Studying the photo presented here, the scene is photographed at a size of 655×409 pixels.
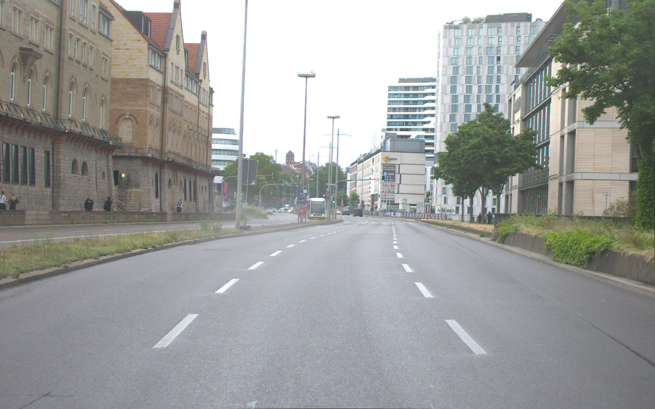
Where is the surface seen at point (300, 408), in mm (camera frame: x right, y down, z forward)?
(-180, 1466, 8286)

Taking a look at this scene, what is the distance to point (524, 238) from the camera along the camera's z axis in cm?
3618

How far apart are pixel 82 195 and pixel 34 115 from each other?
940 cm

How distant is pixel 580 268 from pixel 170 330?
505 inches

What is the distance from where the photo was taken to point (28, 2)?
228ft

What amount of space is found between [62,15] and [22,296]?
63247mm

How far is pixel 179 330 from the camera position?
12610mm

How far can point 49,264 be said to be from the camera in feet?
65.4

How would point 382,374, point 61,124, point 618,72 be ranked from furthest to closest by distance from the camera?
point 61,124 → point 618,72 → point 382,374

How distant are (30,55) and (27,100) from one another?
8.78ft

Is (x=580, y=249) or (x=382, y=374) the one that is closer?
(x=382, y=374)

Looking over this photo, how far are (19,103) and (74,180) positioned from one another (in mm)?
10205

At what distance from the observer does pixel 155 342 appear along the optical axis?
11.5 m

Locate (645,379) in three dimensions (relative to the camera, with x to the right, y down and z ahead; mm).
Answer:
(2625, 1457, 9577)

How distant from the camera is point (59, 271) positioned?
19807 mm

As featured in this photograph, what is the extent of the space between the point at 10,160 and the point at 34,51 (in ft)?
24.2

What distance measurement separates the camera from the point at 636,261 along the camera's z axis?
67.1 feet

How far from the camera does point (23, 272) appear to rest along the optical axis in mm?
18237

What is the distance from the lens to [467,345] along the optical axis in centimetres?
1150

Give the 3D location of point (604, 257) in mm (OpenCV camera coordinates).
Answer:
(5478, 1115, 22915)

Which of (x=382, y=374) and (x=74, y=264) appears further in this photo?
(x=74, y=264)

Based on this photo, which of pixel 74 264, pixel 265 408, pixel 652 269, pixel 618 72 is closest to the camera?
pixel 265 408

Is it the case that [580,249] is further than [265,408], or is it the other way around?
[580,249]
